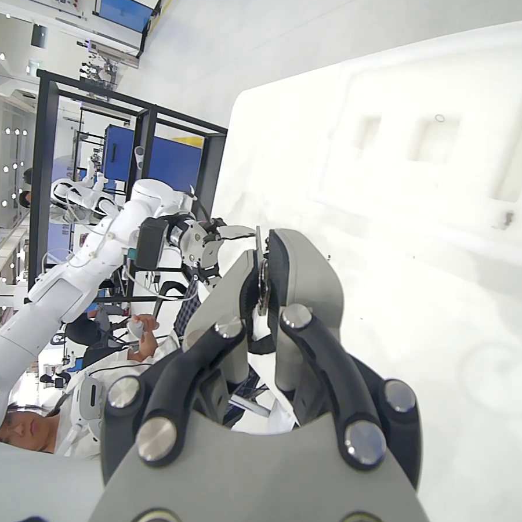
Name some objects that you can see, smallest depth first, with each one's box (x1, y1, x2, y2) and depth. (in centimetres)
1. black metal frame: [28, 70, 228, 289], 88.4 cm
2. blue panel: [103, 125, 134, 190], 185.2 cm
3. blue panel: [148, 137, 201, 192], 212.6 cm

